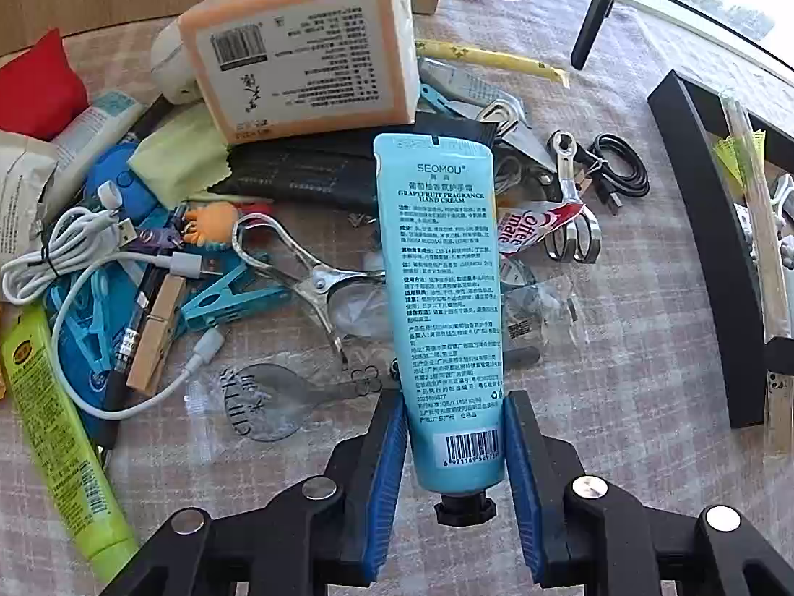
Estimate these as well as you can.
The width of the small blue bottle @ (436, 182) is 1.1 inches.
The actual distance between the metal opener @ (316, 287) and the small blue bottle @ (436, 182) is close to 3.6 inches.
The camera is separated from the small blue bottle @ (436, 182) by 4.8 inches.
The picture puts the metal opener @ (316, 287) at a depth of 7.4 inches.
